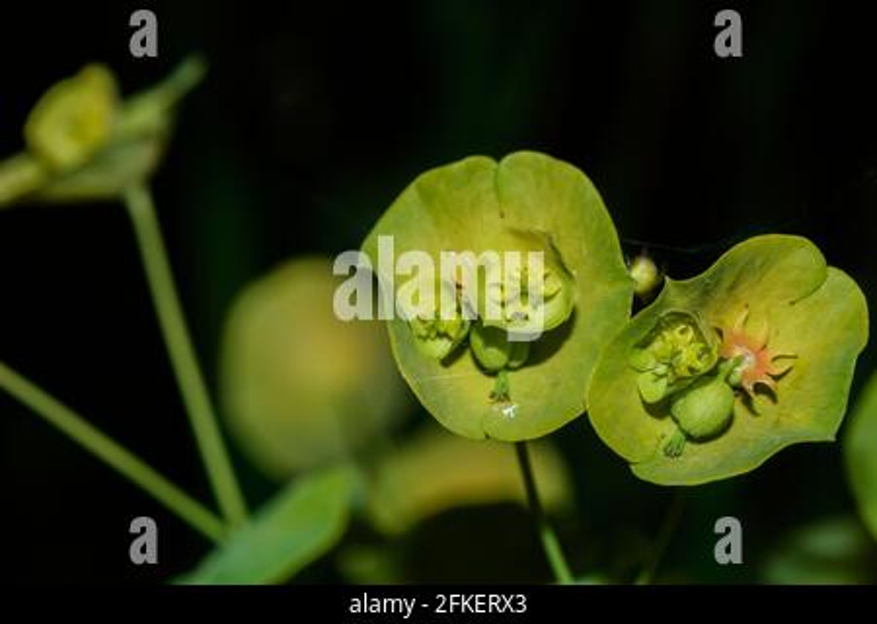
whats closer to the camera the small round seed capsule at pixel (704, 408) or the green stem at pixel (184, 353) The small round seed capsule
Depth-wise, which is further back, the spot at pixel (242, 416) or the spot at pixel (618, 272)? The spot at pixel (242, 416)
please estimate depth for the paired bract lobe at pixel (515, 307) 11.8 cm
